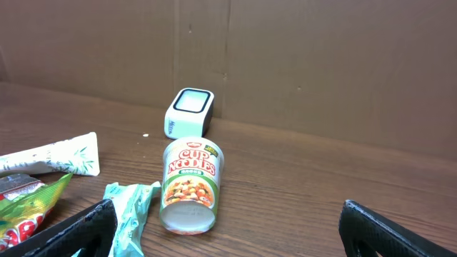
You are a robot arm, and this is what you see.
(1) What left-right shift would put the TCP in line with the green snack packet at (131, 197)? Tell me briefly.
Solution: It's 5.0 inches to the left.
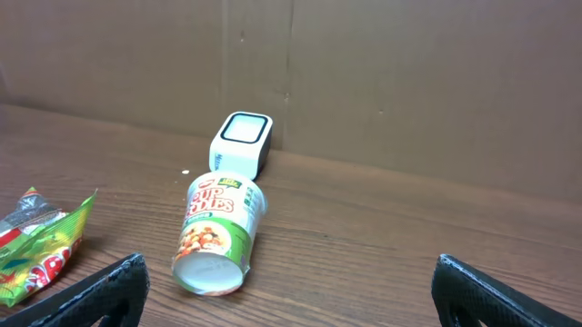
(2) What left-right shift would put the TCP in line with the green snack packet? Tell me briefly.
Solution: It's 9.6 inches to the left.
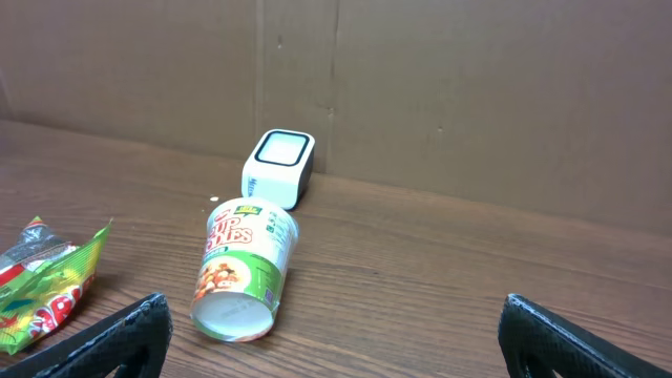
(3) What left-right shift would put the TCP in line with the green snack packet? Tell me briefly.
Solution: It's 10.5 inches to the left.
